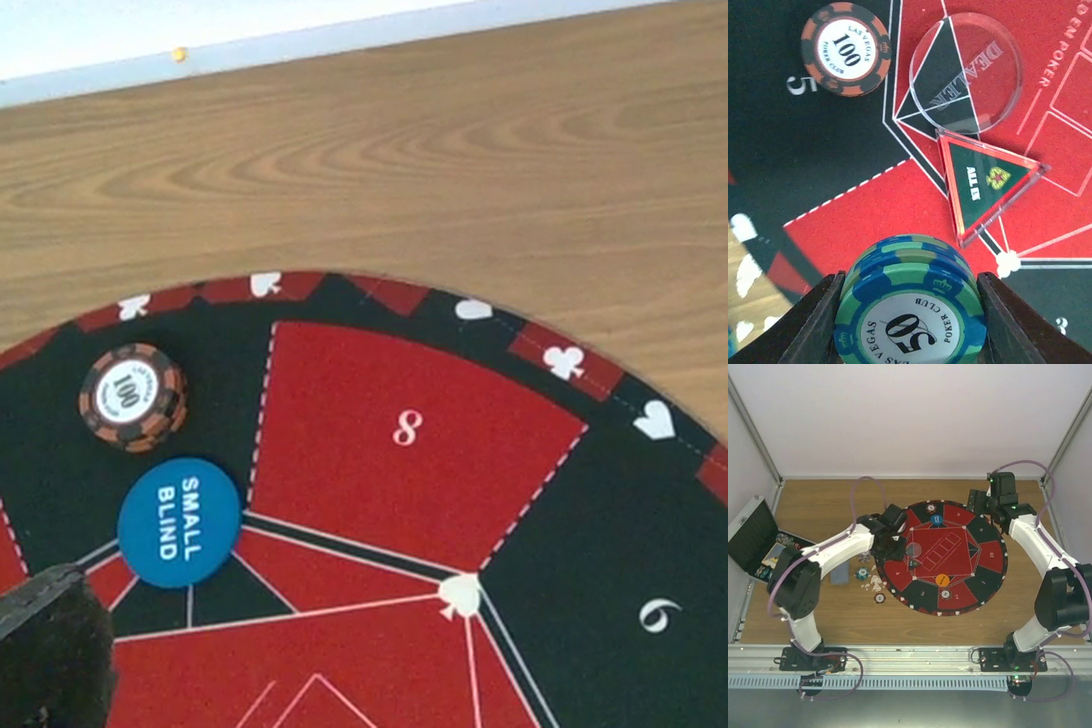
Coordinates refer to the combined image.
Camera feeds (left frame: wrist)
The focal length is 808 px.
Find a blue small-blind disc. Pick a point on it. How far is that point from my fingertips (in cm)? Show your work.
Where the fingertips would meet: at (464, 606), depth ≈ 9.6 cm
Blue small-blind disc: at (179, 523), depth ≈ 30.2 cm
Ahead = object depth - fingertip depth = 30.2 - 9.6 = 20.6 cm
Right of the fingertips ≈ -10.6 cm
Down from the fingertips ≈ 4.0 cm
Distance = √(ahead² + right² + down²) = √(20.6² + (-10.6)² + 4.0²) = 23.5 cm
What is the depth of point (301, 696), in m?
0.275
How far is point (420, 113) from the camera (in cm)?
37.0
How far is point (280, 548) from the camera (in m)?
0.296
